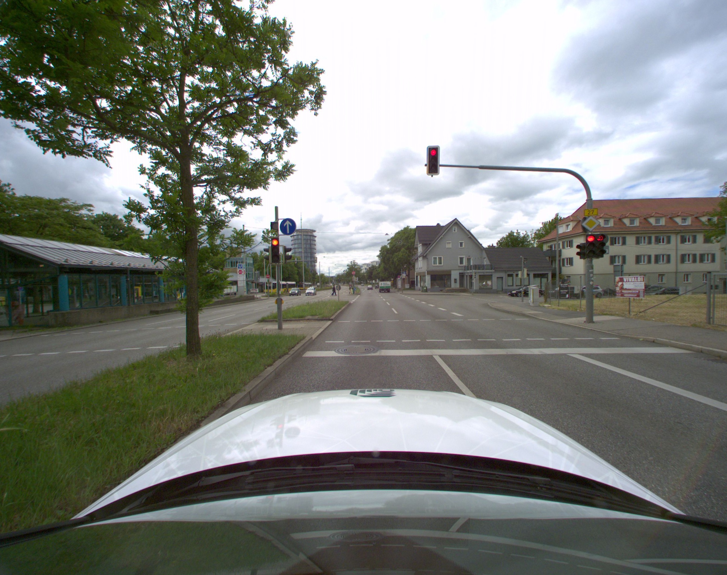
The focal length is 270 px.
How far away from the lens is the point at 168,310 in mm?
19774

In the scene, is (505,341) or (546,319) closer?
(505,341)

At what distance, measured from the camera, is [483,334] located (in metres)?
8.15

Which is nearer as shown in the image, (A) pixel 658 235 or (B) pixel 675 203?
(A) pixel 658 235

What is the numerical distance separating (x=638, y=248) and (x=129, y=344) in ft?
192

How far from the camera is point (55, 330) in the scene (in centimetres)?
1229

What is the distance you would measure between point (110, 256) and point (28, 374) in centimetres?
1744

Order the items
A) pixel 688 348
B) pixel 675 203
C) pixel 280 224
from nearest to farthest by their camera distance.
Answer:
1. pixel 688 348
2. pixel 280 224
3. pixel 675 203

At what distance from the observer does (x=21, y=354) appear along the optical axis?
7313mm

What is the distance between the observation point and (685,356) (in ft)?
18.3

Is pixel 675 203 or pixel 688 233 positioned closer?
pixel 688 233

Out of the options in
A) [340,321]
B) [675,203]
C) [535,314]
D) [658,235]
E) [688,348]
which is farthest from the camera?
[675,203]

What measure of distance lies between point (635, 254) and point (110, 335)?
193ft

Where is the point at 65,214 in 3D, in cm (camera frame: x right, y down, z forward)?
(-2664, -621, 2391)

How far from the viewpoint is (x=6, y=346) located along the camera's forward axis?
29.2ft

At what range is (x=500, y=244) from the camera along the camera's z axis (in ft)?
174

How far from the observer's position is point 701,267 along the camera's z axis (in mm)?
41167

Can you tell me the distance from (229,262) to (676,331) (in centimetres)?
1183

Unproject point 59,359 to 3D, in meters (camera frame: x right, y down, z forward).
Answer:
(-7.25, 1.71, 6.38)

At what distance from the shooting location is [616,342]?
6.93 meters

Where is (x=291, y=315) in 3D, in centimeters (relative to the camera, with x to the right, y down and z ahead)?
(-342, 128, 1208)

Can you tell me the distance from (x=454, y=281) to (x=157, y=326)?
40.8 meters

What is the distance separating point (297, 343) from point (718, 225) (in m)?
43.0
